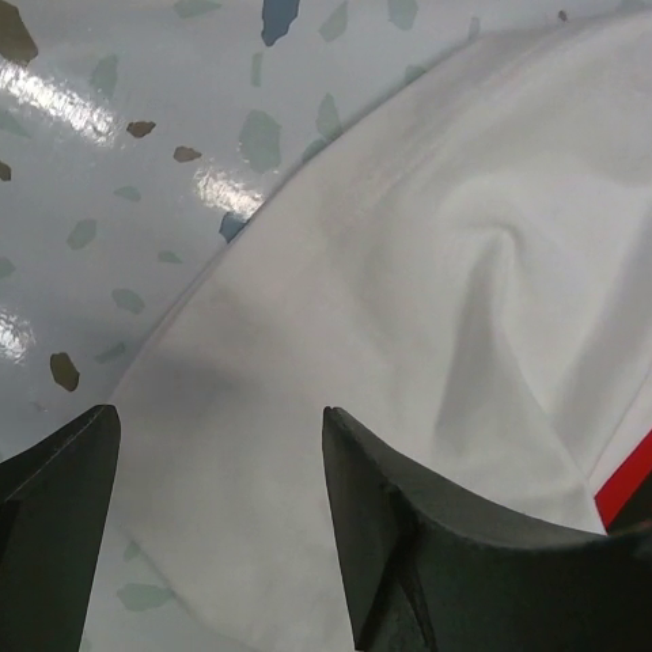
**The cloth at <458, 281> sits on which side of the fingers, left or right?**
Right.

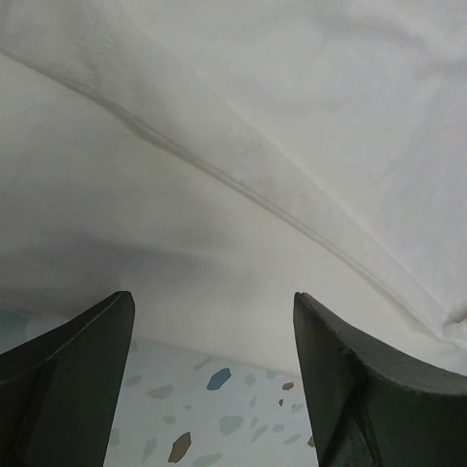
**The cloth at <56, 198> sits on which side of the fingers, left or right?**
Left.

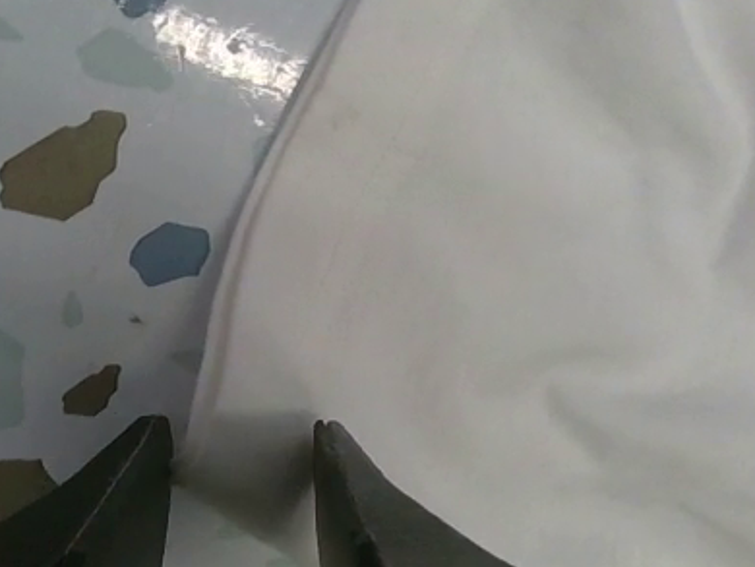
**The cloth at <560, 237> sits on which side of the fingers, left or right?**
Right.

